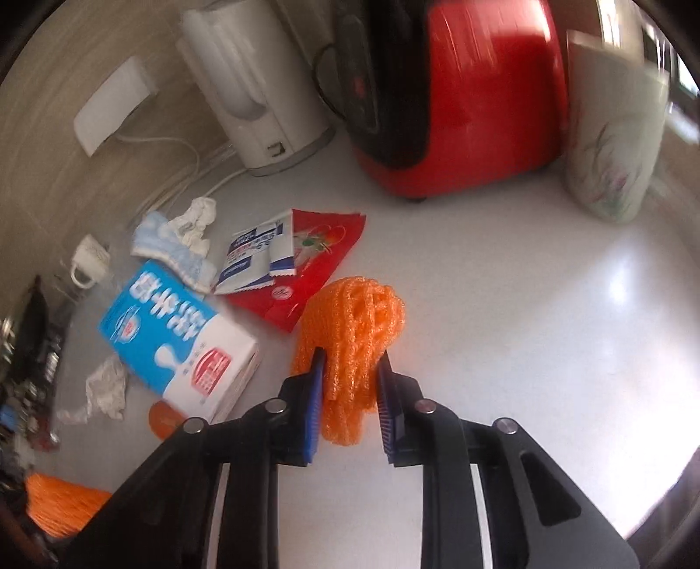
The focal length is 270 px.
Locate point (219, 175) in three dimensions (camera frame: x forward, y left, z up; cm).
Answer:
(42.9, 23.9, 20.9)

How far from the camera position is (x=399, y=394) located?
8.8cm

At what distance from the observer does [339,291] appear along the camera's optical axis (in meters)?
0.13

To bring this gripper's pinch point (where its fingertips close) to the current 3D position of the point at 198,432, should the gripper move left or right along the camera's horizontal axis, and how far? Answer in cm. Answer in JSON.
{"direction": "left", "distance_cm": 4.6}

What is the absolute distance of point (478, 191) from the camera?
19.8cm

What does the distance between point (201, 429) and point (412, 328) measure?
0.13 metres

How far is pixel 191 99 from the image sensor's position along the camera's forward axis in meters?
0.36

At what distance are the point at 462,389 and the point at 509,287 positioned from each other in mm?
71

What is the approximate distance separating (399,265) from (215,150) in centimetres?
50.1

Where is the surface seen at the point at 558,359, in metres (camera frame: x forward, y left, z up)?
(0.114, -0.118, -0.040)

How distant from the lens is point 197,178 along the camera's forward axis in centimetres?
47.9

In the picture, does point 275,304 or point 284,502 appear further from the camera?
point 275,304

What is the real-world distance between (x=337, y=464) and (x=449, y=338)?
3.78 inches

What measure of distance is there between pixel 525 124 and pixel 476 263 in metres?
0.12

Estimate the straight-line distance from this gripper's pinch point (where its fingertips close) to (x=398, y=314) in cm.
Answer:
3.3

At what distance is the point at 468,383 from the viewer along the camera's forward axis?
129 mm

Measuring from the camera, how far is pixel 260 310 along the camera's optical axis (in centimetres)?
17.8

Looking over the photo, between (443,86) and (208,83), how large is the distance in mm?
290

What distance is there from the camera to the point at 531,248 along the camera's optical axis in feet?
0.51

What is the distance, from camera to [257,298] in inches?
7.27

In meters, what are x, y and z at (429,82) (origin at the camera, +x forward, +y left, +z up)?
(0.125, -0.050, 0.126)

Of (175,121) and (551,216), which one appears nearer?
(551,216)

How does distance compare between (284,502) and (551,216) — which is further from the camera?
(551,216)

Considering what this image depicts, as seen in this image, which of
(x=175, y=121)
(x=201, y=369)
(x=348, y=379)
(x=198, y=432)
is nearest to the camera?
(x=198, y=432)

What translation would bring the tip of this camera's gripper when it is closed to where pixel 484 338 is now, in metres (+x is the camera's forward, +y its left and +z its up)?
(0.010, -0.076, 0.008)

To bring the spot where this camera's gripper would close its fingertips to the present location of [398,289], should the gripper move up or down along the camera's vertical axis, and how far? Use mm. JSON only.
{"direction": "up", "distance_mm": 35}

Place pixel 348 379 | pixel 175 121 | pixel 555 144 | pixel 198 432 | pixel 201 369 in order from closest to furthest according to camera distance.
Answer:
pixel 198 432 < pixel 348 379 < pixel 201 369 < pixel 555 144 < pixel 175 121
